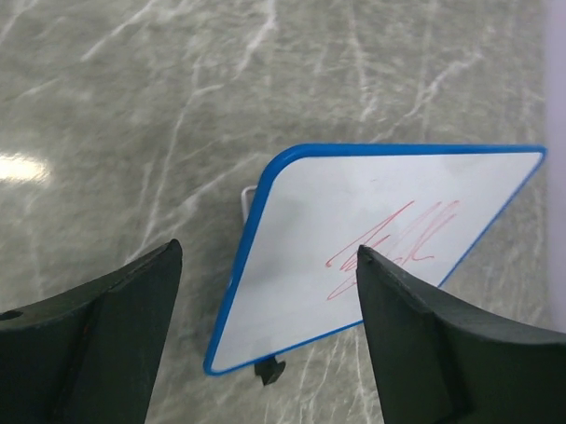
Query: Is the distance from the camera to the point at (96, 367) smaller than the distance from the camera to the point at (479, 196)? (Y/N)
Result: Y
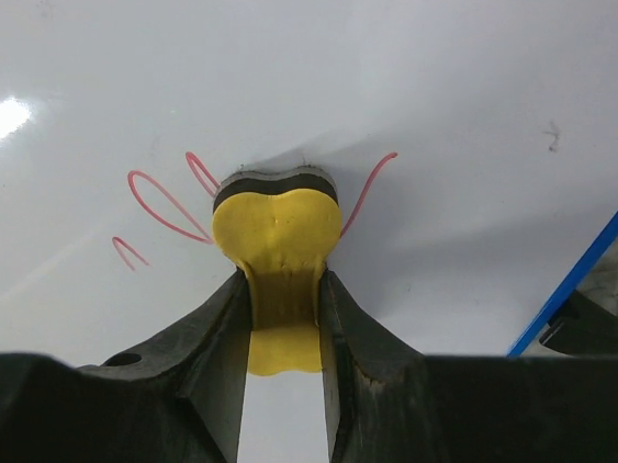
Query: Is the distance from the camera to the point at (244, 87) smaller than the distance from the camera to the point at (18, 226)? (Y/N)
Result: Y
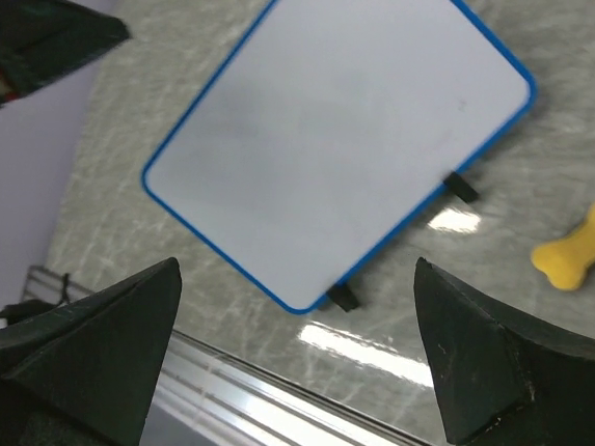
Query: Is the distance from the camera to the point at (4, 441) smaller than the distance from the camera to the point at (574, 205)? (Y/N)
Result: Y
